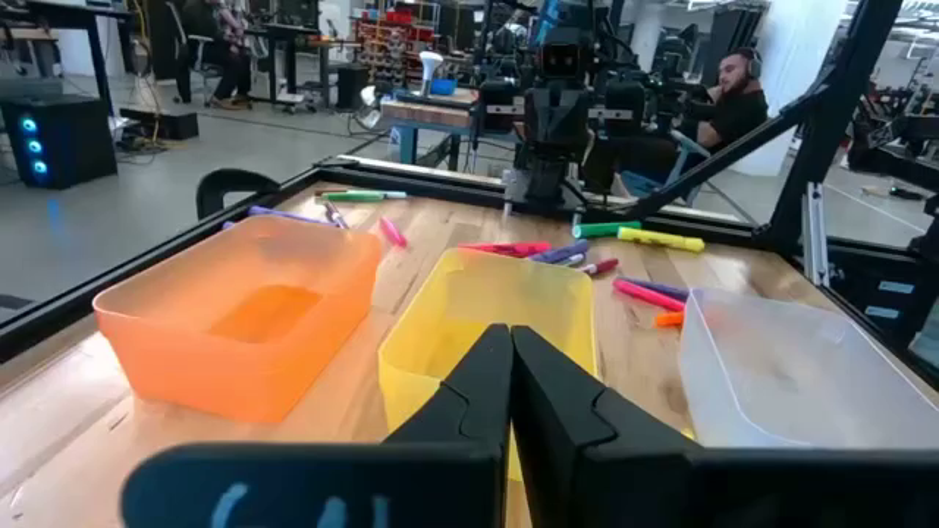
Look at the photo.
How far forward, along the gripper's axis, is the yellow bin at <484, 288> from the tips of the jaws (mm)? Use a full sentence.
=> Along where the gripper points, the separation between its tips and the yellow bin at <484, 288> is 300 mm.
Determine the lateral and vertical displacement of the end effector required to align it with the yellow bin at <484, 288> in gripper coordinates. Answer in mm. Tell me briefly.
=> Go 1 mm left and 107 mm down.
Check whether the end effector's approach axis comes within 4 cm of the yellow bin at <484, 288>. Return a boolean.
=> False
